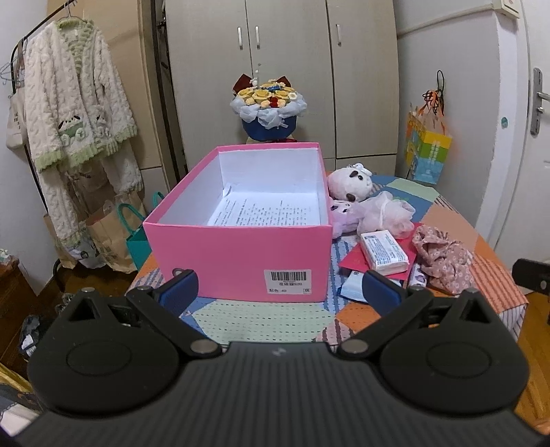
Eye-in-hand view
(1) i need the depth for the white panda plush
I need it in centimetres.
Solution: 43.8
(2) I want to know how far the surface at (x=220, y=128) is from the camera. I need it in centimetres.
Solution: 108.0
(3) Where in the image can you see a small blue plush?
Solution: no small blue plush in this image
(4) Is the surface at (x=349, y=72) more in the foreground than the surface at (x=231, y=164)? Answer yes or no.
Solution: no
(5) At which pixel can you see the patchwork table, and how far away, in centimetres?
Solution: (x=261, y=320), 27.2 centimetres
